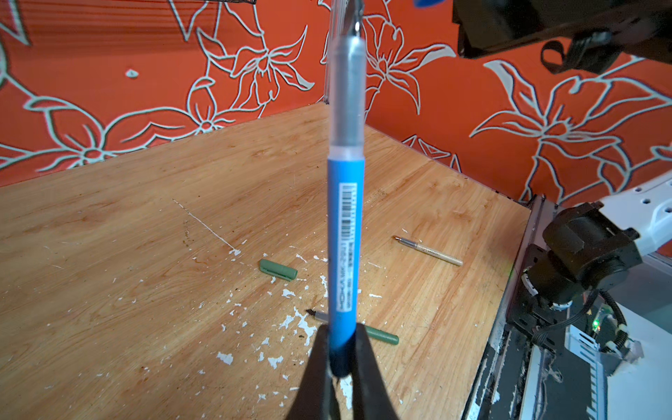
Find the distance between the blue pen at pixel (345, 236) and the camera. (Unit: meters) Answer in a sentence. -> From where the picture was taken, the blue pen at pixel (345, 236) is about 0.075 m away.
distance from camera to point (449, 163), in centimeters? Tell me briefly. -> The depth of point (449, 163) is 73.3 cm.
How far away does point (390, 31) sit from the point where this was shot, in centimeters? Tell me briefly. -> The distance between the lens and point (390, 31) is 69.1 cm.
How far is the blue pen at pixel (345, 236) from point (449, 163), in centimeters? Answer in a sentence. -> The real-world distance between the blue pen at pixel (345, 236) and point (449, 163) is approximately 74.8 cm.
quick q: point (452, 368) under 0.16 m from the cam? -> no
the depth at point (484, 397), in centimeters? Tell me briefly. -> From the lens, point (484, 397) is about 28.0 cm away.
